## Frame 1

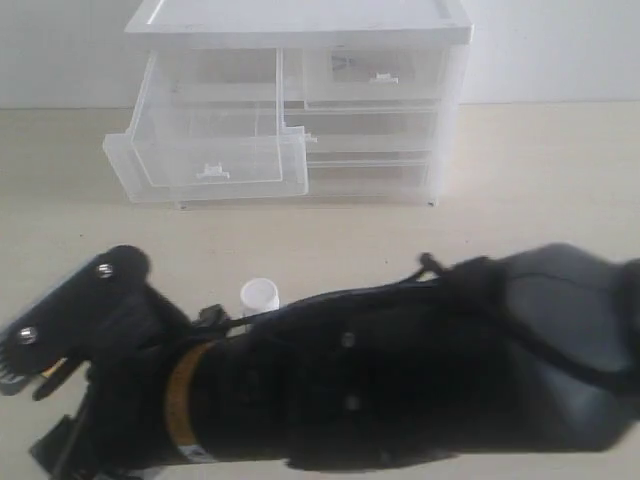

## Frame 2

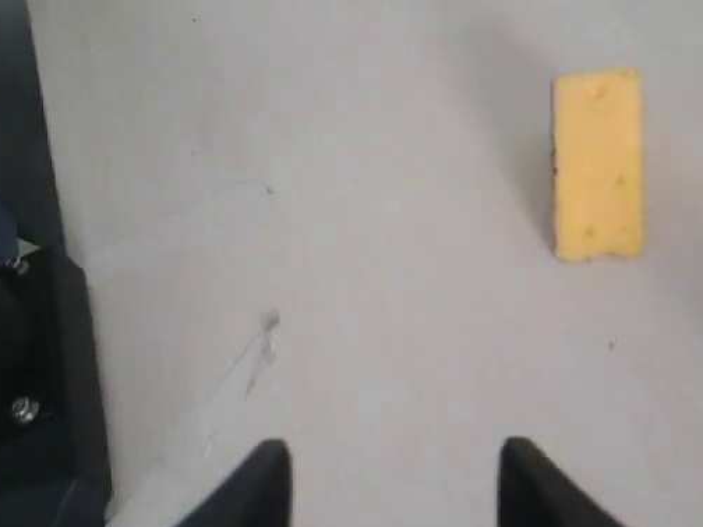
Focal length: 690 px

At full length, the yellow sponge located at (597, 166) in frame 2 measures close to 72 mm.
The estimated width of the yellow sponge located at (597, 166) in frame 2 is 33 mm.
